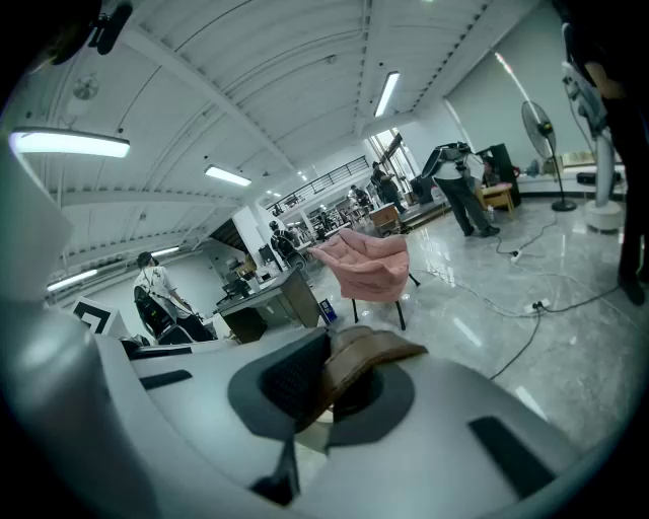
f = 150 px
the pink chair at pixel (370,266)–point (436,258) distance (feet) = 4.2
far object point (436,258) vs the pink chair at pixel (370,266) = point (436,258)
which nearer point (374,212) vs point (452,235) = point (452,235)
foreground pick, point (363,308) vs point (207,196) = point (363,308)
